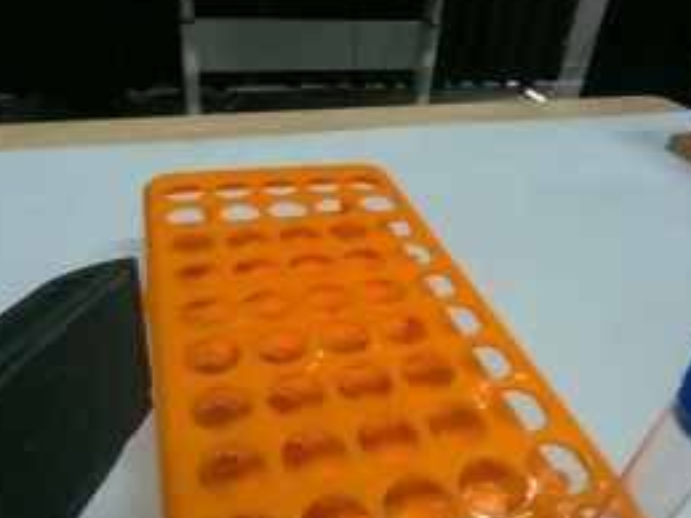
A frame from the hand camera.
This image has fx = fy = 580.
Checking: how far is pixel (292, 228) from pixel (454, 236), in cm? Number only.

13.3

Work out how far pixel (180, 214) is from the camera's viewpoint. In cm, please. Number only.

28.0

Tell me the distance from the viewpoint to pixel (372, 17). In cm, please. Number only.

216.4

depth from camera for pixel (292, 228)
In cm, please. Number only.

26.2

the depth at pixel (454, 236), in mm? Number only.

358

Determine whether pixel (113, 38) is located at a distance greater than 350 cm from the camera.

no

